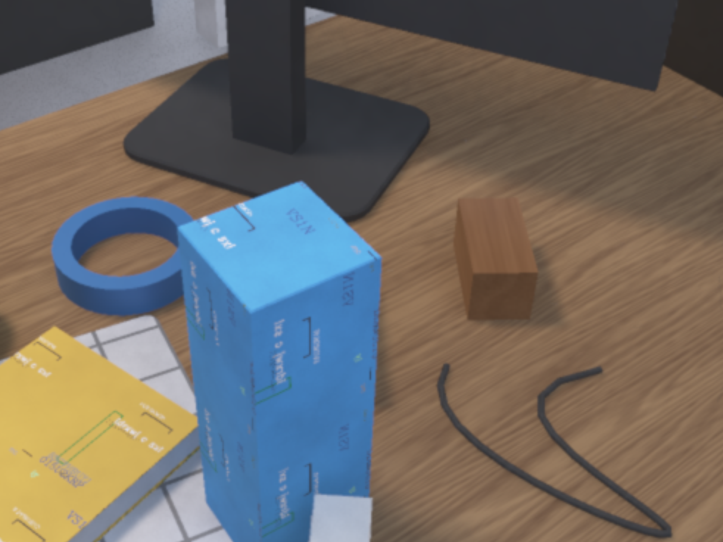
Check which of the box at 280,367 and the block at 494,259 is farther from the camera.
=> the block
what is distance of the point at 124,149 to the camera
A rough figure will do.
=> approx. 87 centimeters
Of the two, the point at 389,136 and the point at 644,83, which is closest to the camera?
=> the point at 644,83
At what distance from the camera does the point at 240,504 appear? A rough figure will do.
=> approx. 55 centimeters
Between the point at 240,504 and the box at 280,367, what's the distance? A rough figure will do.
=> approx. 12 centimeters
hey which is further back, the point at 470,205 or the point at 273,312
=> the point at 470,205
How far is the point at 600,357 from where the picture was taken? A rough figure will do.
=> approx. 71 centimeters
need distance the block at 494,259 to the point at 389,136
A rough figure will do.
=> approx. 21 centimeters
